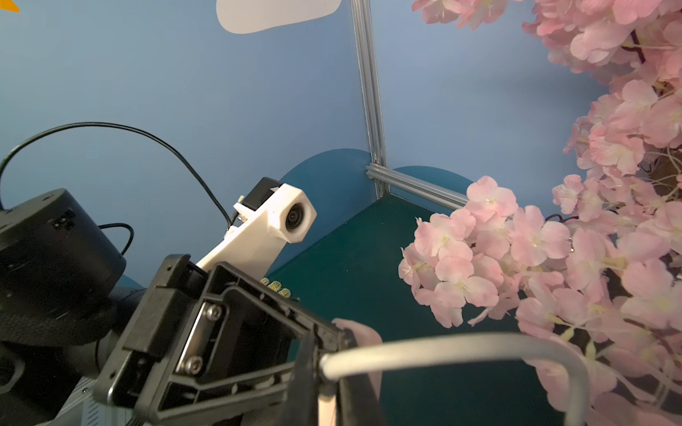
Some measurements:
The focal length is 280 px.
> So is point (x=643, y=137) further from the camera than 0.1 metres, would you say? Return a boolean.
true
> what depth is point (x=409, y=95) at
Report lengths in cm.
Maybe 69.9 centimetres.
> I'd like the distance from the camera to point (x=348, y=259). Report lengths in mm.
Point (x=348, y=259) sits about 718 millimetres away.
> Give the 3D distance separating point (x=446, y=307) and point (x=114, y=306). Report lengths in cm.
Around 23.5 centimetres, point to point.
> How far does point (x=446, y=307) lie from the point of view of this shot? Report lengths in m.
0.222 metres, roughly.
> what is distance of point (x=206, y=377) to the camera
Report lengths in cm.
The camera is 12.3 centimetres from point (x=206, y=377).
